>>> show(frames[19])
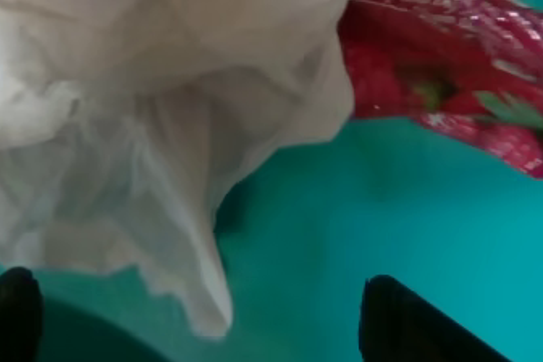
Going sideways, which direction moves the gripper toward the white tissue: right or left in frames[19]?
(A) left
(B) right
(A)
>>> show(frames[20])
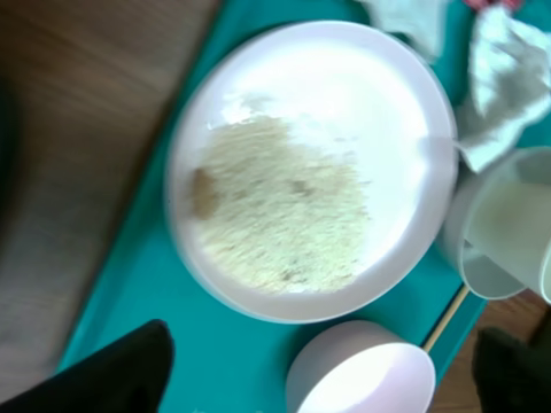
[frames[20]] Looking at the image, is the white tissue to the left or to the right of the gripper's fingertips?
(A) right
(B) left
(A)
